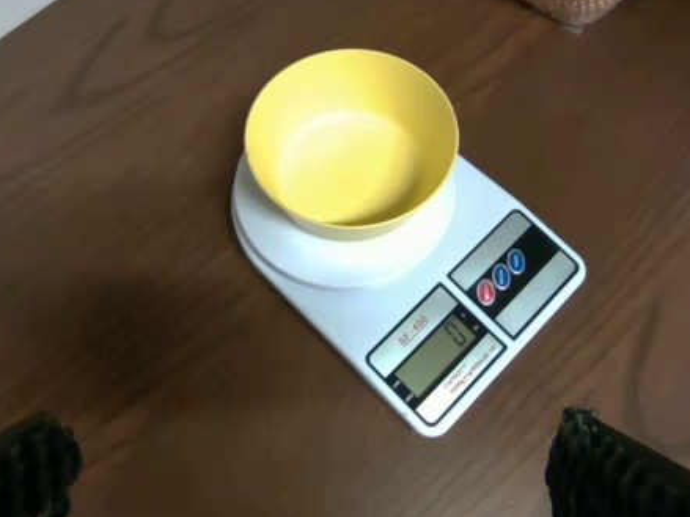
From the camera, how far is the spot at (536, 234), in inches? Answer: 13 in
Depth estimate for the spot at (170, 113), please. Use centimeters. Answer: 40 cm
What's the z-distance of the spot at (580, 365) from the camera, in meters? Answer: 0.32 m
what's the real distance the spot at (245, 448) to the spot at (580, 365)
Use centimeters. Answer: 21 cm
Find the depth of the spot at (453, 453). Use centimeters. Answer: 30 cm
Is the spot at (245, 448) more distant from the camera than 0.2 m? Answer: Yep
